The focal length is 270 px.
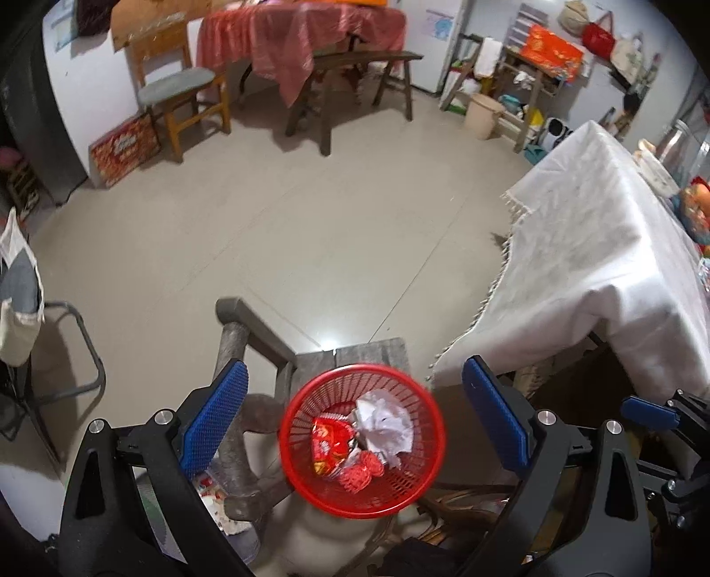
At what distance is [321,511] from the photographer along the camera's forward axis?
0.51m

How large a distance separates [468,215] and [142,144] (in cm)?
173.0

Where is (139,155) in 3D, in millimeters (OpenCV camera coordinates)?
(-1198, -717, 1024)

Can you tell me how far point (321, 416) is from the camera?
1.215ft

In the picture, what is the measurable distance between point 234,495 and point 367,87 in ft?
7.22

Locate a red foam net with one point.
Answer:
(357, 475)

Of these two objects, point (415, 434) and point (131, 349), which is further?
point (131, 349)

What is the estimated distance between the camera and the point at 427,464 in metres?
0.28

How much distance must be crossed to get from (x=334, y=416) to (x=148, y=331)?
70.1cm

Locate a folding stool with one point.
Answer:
(92,348)

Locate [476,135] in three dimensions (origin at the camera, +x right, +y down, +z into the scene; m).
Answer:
(0.834, -1.040, 1.563)

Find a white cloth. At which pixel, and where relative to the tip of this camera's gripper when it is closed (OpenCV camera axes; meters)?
(590, 249), offset (0.269, -0.076, 0.096)

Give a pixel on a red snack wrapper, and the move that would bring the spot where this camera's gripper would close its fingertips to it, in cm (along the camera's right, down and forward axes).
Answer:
(331,446), offset (-3.6, 19.3, 20.7)

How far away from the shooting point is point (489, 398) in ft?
0.27

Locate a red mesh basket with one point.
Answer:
(296,462)

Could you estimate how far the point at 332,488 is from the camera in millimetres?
293

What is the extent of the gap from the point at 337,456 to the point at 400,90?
6.207 ft

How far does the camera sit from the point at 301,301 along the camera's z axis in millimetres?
812

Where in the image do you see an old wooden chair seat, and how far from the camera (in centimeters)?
(373, 349), 52.1 centimeters

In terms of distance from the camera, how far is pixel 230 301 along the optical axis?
0.874ft

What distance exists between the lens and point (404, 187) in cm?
114.6

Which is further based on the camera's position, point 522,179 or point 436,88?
point 436,88

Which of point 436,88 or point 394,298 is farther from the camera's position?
point 436,88
